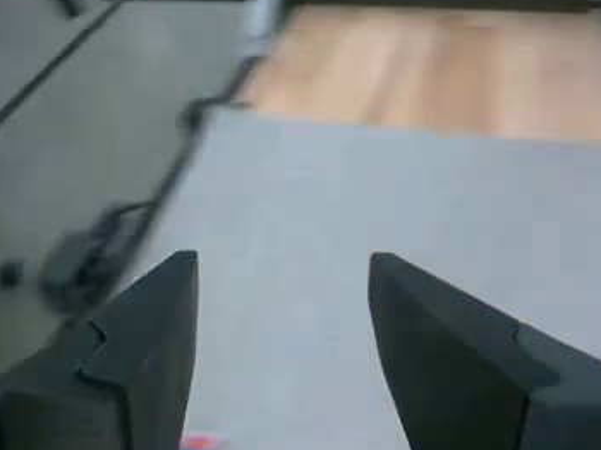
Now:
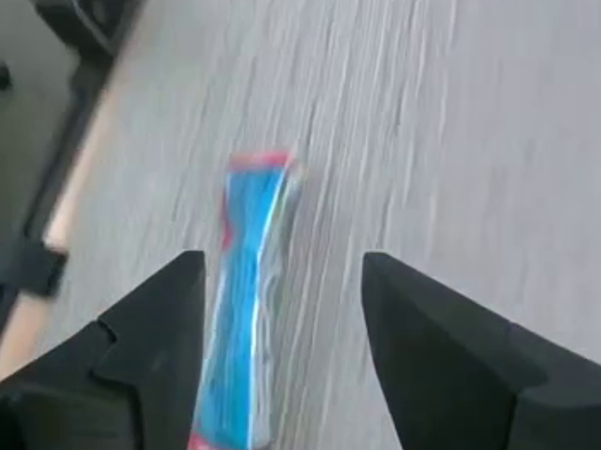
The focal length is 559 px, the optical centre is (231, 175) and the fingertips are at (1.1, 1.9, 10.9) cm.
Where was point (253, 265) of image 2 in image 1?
out of view
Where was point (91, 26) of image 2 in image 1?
[77, 299]
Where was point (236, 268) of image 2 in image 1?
out of view
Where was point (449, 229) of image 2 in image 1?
out of view
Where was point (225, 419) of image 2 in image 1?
out of view
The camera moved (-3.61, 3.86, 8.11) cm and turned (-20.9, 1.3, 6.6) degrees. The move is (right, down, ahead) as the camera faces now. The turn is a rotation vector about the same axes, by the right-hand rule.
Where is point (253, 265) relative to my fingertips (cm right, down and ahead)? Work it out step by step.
Same point in image 1: out of view, so can't triangulate
Depth: about 23.3 cm
Right of the camera = (x - centre x) * depth / focal length = (253 - 231) * 23.3 / 559 = 0.9 cm
Down from the camera = (y - centre y) * depth / focal length = (265 - 175) * 23.3 / 559 = 3.8 cm
From the fingertips = (right, down, depth) - fingertips = (0.9, 3.8, 23.3) - (1.1, 1.9, 10.9) = (-0.2, 1.9, 12.4) cm
Between the fingers? no
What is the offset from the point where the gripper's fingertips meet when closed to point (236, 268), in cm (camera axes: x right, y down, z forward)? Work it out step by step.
Same point in image 1: out of view, so can't triangulate
Depth: about 23.8 cm
Right of the camera = (x - centre x) * depth / focal length = (236 - 231) * 23.8 / 559 = 0.2 cm
Down from the camera = (y - centre y) * depth / focal length = (268 - 175) * 23.8 / 559 = 4.0 cm
From the fingertips = (right, down, depth) - fingertips = (0.2, 4.0, 23.8) - (1.1, 1.9, 10.9) = (-0.9, 2.1, 12.9) cm
Between the fingers? no
